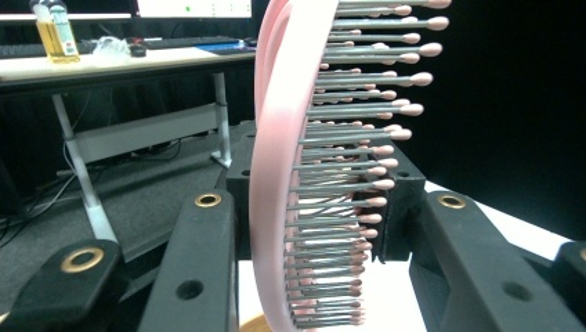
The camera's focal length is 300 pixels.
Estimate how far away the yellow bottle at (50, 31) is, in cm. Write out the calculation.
Actual size ~ 8.9 cm
Endpoints: (40, 35), (70, 26)
Size in the image = sqrt((70 - 40)**2 + (35 - 26)**2) = 31 px
Depth = focal length * actual size / size in the image = 300 * 8.9 / 31 = 86.1 cm
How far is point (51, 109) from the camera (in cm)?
147.6
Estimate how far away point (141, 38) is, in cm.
138.7
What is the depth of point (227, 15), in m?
1.573
